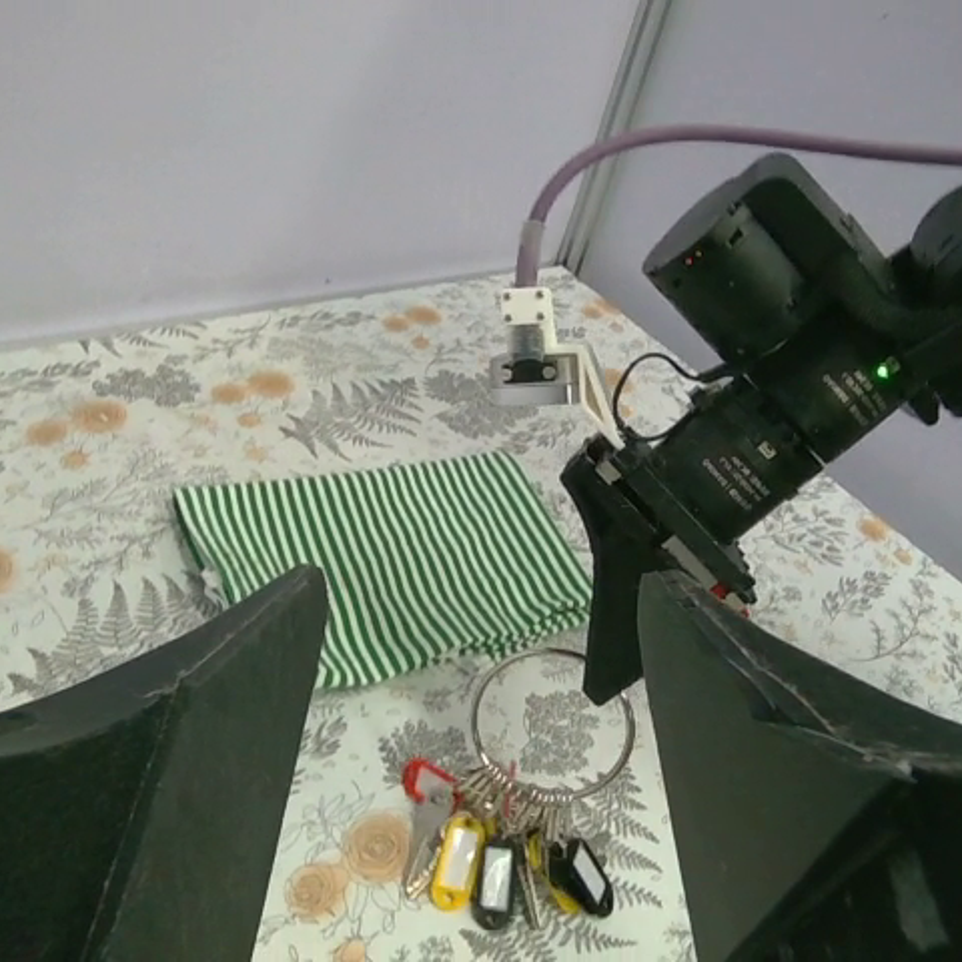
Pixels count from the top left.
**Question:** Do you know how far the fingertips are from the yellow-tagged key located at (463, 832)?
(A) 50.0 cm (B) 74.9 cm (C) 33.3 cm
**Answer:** (C)

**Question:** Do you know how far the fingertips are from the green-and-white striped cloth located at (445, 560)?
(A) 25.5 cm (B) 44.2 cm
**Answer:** (B)

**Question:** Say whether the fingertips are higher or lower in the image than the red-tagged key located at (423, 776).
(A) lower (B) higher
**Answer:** (B)

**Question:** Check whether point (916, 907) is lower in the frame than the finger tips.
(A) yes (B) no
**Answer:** (A)

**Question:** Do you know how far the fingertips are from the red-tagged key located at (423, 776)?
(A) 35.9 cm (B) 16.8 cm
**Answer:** (A)

